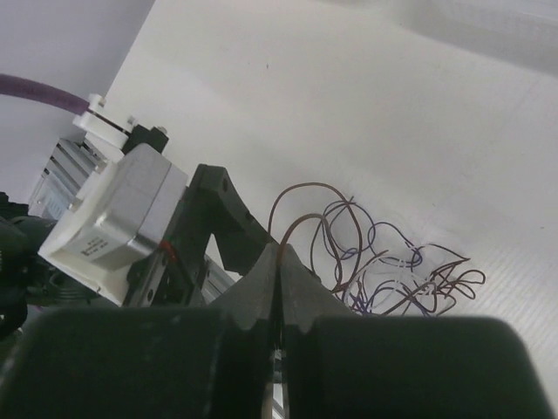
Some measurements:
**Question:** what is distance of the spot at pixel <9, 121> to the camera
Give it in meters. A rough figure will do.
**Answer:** The spot at pixel <9, 121> sits about 0.60 meters away.

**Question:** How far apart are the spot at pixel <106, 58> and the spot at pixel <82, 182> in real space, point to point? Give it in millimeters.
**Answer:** 247 millimeters or so.

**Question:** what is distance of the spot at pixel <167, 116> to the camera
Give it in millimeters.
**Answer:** It's roughly 550 millimeters from the lens.

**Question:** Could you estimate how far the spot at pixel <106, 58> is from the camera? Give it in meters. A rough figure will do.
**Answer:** The spot at pixel <106, 58> sits about 0.66 meters away.

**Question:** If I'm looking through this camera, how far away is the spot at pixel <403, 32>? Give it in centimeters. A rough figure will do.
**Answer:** Estimated at 41 centimeters.

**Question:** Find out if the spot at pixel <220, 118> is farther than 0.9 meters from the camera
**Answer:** no

